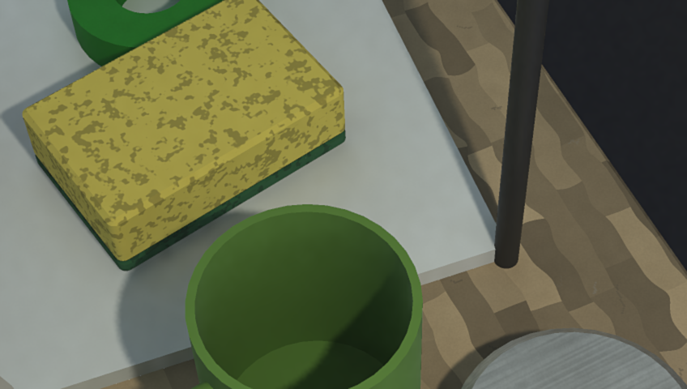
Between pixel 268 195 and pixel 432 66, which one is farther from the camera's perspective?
pixel 432 66

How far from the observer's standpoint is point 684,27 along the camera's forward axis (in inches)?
39.20

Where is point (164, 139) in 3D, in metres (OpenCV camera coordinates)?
(-0.066, -0.020, 0.557)

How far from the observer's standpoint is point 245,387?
0.45 metres

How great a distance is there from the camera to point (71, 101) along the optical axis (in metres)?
0.57

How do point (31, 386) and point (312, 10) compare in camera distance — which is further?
point (312, 10)

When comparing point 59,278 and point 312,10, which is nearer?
point 59,278

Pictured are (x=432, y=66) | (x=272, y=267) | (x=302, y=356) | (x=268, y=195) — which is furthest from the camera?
(x=432, y=66)

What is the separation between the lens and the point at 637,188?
1160 mm

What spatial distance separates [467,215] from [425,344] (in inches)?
2.16

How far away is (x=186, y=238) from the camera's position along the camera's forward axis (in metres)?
0.57

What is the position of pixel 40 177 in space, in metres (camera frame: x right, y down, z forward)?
(-0.118, -0.007, 0.590)

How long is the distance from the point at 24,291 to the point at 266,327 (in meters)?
0.10

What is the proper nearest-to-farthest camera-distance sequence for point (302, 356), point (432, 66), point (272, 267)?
point (272, 267) → point (302, 356) → point (432, 66)

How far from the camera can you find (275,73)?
0.57 meters

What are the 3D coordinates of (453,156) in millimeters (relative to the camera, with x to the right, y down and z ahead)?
(43, -15, 590)

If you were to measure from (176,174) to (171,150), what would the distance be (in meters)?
0.01

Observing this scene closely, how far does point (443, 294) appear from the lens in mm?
563

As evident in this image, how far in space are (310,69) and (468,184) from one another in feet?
0.25

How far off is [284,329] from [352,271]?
0.05 meters

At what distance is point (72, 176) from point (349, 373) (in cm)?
12.4

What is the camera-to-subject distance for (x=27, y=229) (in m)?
0.57

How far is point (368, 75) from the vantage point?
0.61 metres
